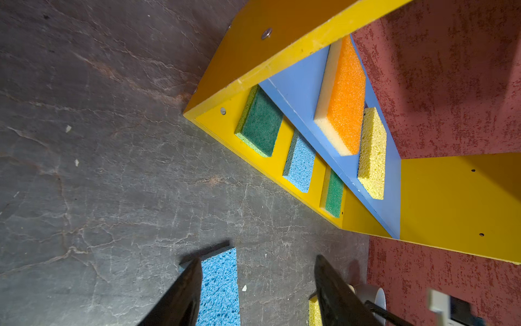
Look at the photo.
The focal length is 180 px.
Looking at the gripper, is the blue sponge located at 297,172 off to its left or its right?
Right.
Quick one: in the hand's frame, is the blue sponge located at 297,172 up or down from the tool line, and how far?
Down: 9cm.
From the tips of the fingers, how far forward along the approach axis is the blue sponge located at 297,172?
About 25cm.
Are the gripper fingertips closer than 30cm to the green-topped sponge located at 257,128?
Yes.
